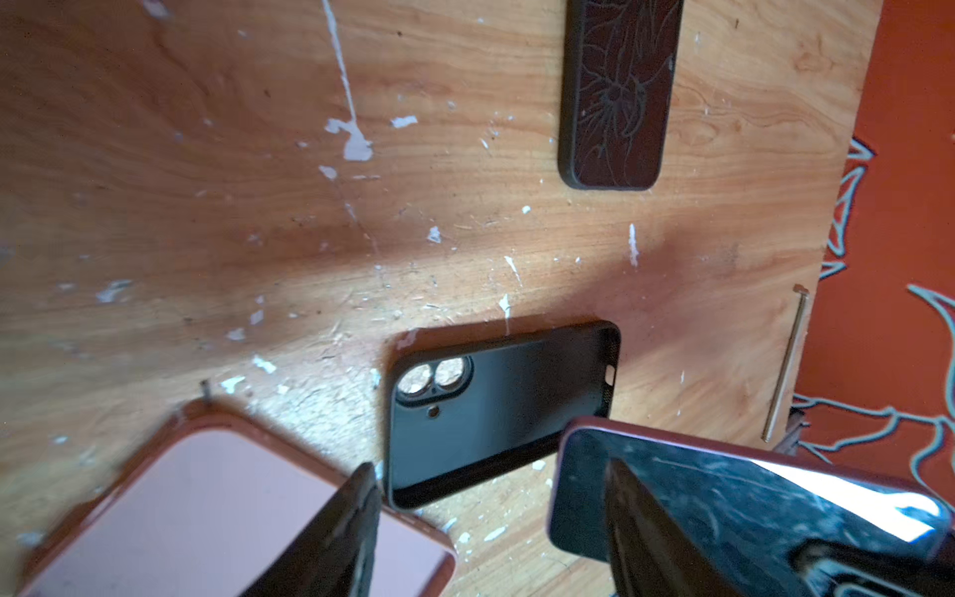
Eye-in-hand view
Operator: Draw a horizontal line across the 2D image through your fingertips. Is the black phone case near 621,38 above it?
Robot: Yes.
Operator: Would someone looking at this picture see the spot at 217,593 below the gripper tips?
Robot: Yes.
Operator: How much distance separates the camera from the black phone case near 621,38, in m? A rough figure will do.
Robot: 0.17 m.
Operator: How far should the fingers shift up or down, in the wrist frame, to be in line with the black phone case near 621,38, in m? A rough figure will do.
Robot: 0.12 m up.
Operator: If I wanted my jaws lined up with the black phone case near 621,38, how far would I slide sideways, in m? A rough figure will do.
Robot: 0.07 m right.
